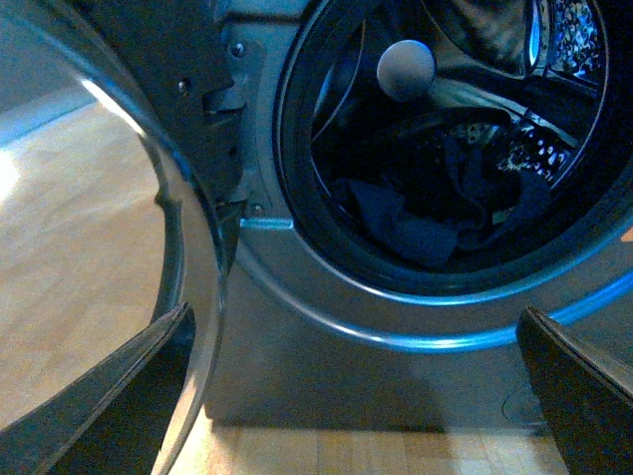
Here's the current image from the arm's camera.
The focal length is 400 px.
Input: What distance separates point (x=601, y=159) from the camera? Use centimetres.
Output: Looks like 42.0 cm.
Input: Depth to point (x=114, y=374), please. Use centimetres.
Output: Estimated at 7.0 cm.
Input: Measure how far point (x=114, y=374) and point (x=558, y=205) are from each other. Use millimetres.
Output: I get 509 mm.
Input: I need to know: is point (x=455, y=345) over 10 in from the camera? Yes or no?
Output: yes
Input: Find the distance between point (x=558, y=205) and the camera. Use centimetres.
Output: Estimated at 46.2 cm.
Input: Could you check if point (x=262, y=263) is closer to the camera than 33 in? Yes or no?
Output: yes
